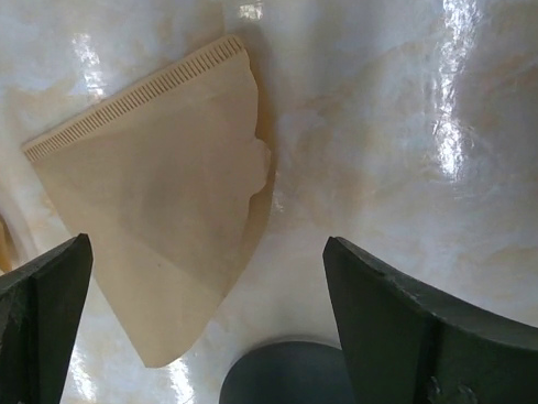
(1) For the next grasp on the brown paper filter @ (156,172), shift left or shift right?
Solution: Easy: left.
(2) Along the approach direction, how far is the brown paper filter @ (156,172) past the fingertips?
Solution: Roughly 1.1 in.
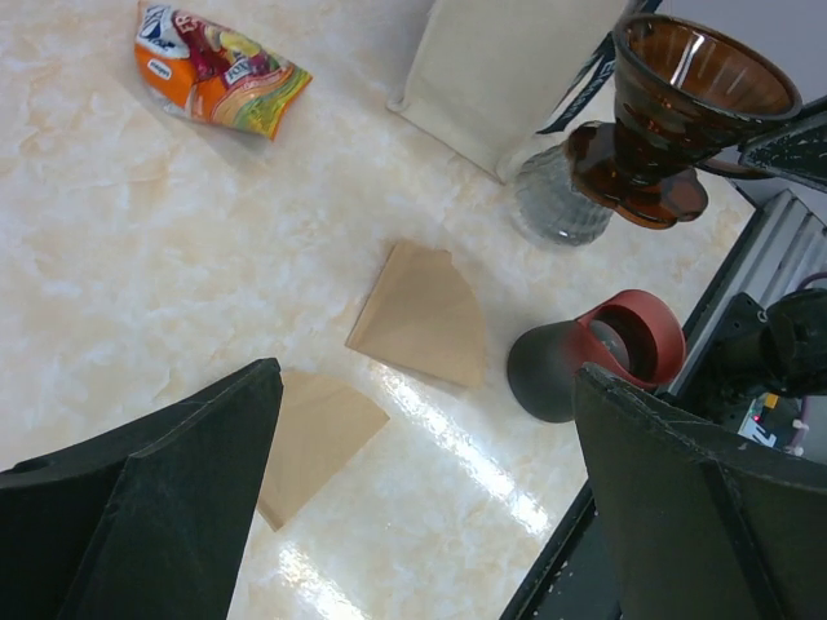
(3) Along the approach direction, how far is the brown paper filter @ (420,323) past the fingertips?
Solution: Roughly 7.3 in.
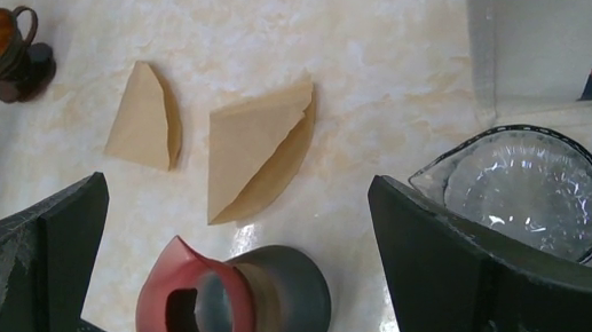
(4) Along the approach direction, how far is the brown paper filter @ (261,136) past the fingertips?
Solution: Roughly 6.2 in.
